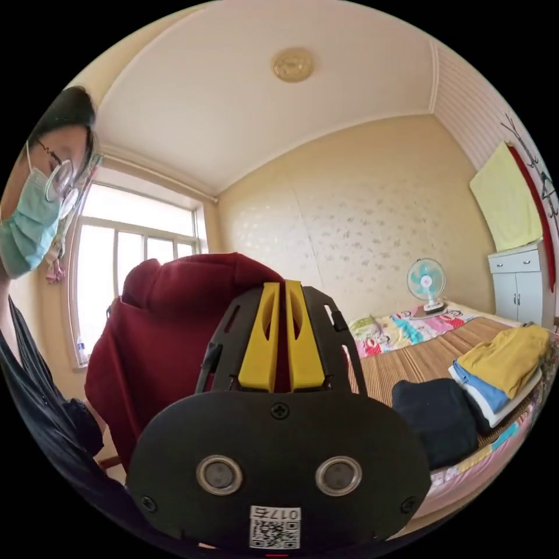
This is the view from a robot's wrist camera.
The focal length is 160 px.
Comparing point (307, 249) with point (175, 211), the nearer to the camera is point (307, 249).
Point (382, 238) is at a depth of 1.61m.
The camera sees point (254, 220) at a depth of 2.36m.
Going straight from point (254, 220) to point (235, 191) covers 0.82m.
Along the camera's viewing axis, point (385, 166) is 1.50m out.
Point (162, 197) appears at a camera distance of 2.08m.
